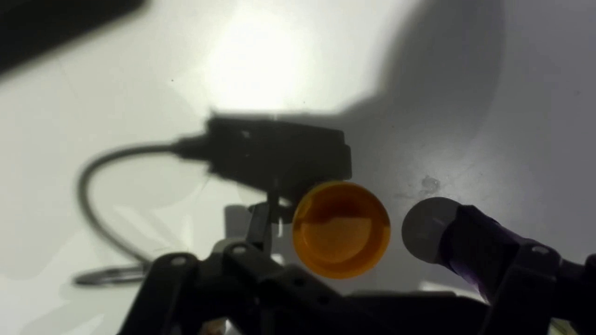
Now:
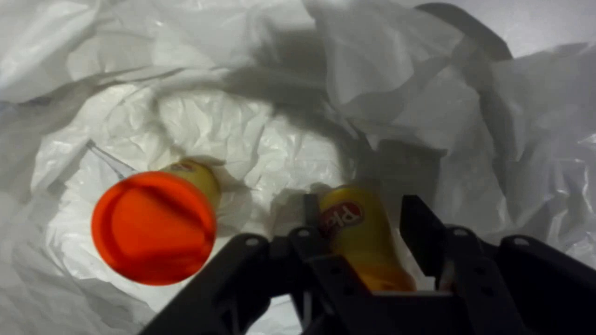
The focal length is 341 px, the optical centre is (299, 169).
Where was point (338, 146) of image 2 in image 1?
out of view
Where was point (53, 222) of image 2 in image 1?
out of view
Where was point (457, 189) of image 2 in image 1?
out of view
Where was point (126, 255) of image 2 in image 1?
out of view
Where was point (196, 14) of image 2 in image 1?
out of view
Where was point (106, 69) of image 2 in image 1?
out of view
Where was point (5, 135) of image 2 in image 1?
out of view
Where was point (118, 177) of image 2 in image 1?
out of view
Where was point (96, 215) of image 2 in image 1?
out of view
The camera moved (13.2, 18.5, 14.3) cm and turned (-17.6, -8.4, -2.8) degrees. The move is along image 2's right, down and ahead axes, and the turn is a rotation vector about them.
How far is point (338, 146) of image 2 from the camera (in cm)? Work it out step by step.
Match in image 1: out of view, so can't triangulate
Depth ≈ 17.4 cm
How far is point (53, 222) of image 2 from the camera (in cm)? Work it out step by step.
Match in image 1: out of view, so can't triangulate
Depth ≈ 21.2 cm
